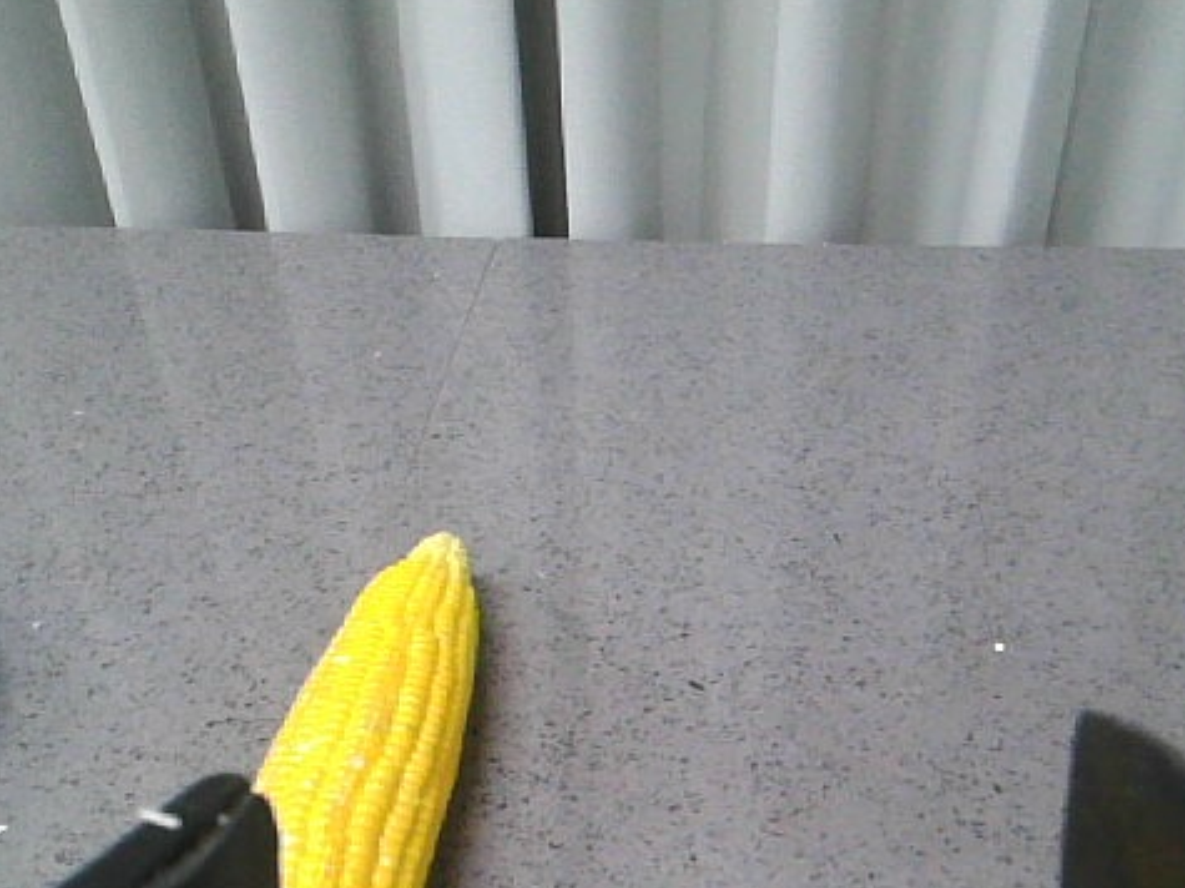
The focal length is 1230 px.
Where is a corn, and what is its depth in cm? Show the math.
Location: (360, 764)
Opposite edges: (266, 763), (445, 809)
Apparent span = sqrt((445 - 266)^2 + (809 - 763)^2) = 185 px
Real span ≈ 4.8 cm
Depth = focal length * real span / apparent span = 1230 * 4.8 / 185 = 31.9 cm
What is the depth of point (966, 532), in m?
0.479
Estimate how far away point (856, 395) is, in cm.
56.2
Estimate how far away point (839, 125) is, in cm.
67.5
